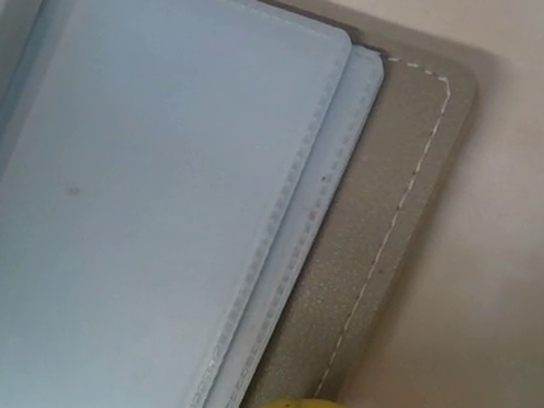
distance between the point at (449, 183) and the sleeves @ (150, 216):
5.0 centimeters
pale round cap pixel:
no pale round cap in this image
straight-line distance the point at (129, 14) to the card holder @ (405, 185):
5.9 centimeters
